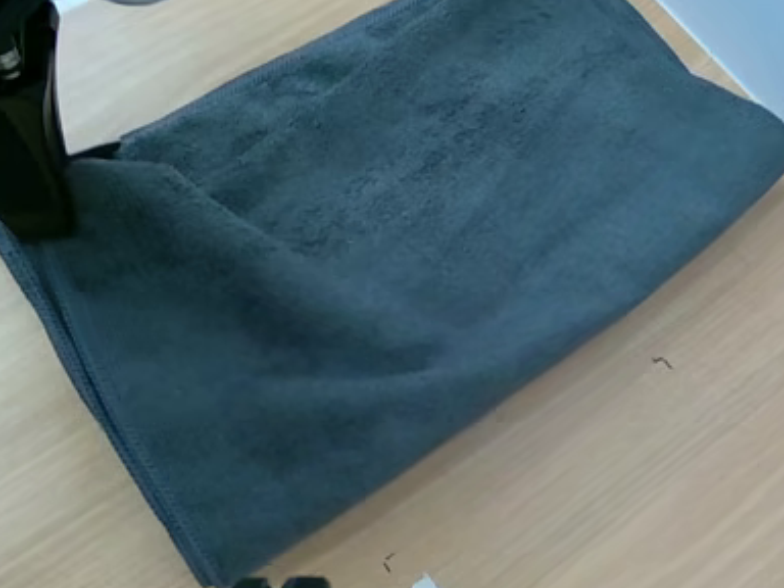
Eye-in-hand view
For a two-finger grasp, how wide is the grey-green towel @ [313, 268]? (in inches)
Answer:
I'd put it at 7.8 inches.
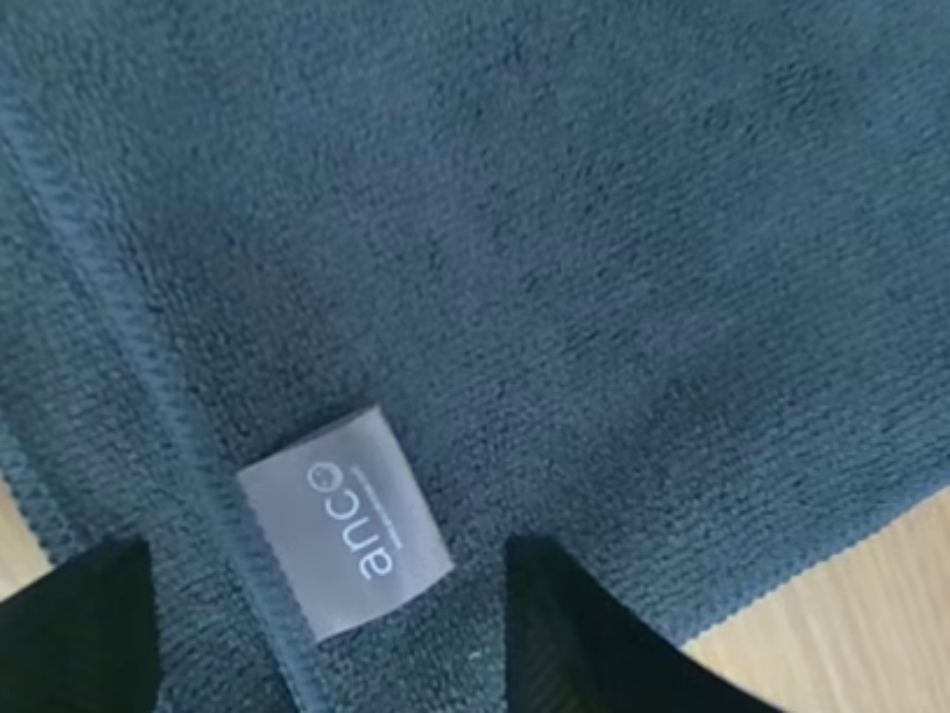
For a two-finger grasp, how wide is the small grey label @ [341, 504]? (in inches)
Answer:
I'd put it at 1.0 inches.
